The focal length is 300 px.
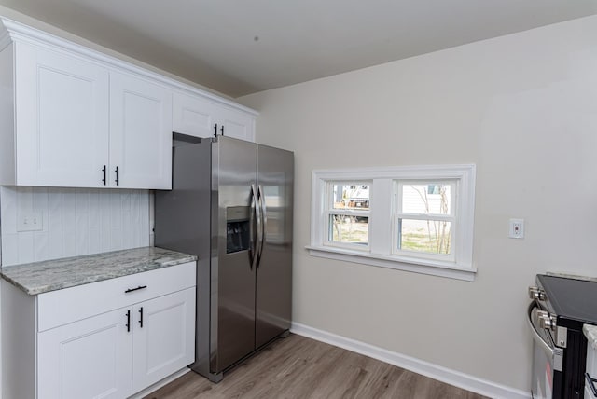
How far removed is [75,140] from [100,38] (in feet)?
2.91

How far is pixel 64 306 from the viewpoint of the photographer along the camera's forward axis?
159 cm

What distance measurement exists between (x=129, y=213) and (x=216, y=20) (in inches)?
63.4

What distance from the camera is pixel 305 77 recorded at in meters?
2.85

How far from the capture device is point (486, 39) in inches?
82.4

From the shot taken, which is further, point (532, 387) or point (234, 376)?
point (234, 376)

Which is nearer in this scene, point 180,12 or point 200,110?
point 180,12

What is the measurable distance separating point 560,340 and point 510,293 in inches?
36.6

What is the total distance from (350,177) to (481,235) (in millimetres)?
1097

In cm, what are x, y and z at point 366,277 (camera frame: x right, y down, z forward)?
(59, 68, 261)

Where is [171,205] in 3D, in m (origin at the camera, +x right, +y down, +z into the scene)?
(-1.03, 0.05, 2.44)

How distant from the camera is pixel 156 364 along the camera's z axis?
204cm

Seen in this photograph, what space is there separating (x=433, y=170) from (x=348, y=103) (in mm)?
963

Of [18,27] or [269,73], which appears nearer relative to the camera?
[18,27]

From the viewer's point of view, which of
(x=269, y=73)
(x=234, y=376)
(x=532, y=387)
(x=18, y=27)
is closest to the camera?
(x=18, y=27)

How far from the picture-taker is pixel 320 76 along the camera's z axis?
2.82m

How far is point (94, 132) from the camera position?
193 centimetres

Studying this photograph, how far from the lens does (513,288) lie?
2023mm

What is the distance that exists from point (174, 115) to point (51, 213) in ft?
3.58

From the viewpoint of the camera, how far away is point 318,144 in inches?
113

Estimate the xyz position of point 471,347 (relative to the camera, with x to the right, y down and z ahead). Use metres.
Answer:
(1.25, 1.06, 2.16)

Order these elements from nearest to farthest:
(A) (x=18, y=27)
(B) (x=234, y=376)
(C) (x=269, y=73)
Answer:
(A) (x=18, y=27) < (B) (x=234, y=376) < (C) (x=269, y=73)

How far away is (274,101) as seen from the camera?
3.15m
